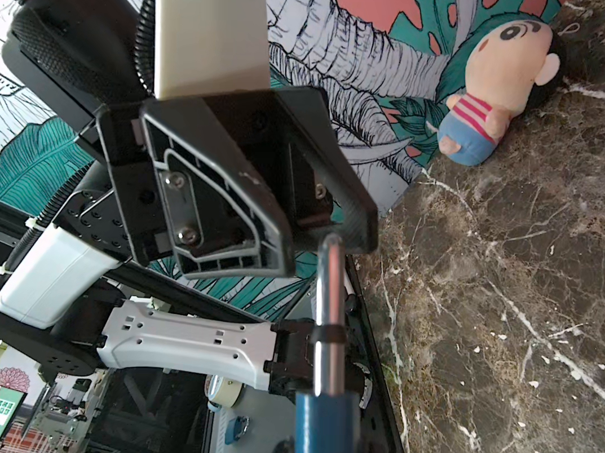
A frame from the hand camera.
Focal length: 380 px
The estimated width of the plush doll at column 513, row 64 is 90 mm.
